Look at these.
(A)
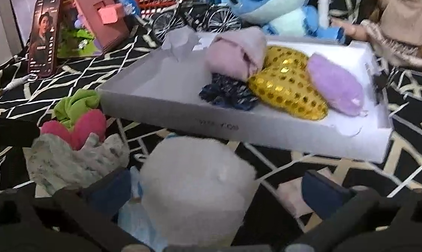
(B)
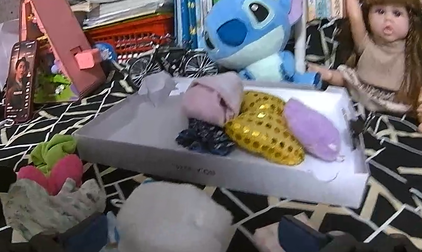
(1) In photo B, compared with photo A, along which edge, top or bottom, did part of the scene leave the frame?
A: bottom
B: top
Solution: A
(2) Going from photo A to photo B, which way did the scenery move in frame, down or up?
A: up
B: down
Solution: B
